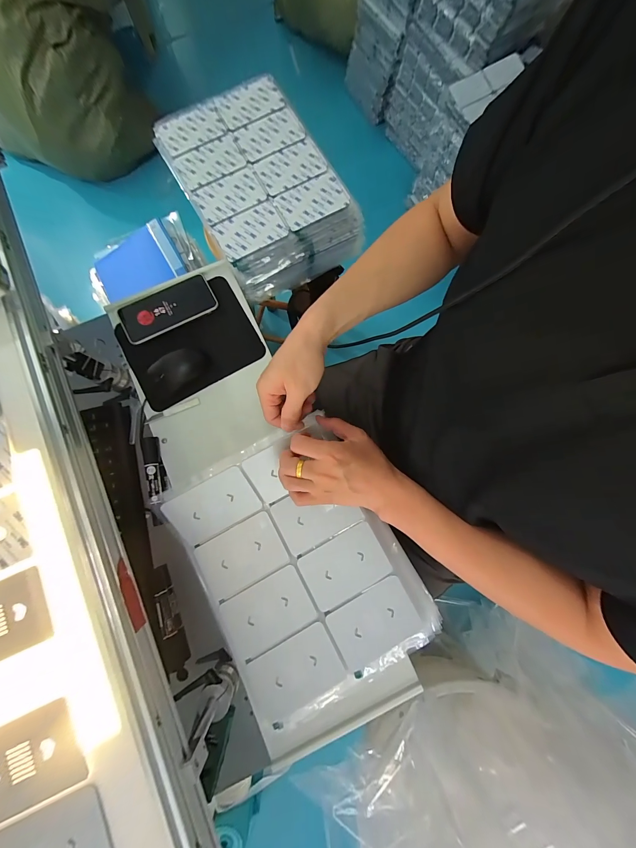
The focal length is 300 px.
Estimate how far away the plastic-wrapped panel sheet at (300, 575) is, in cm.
41.0
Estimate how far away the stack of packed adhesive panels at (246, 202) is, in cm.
57.6
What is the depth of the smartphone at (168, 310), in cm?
52.3
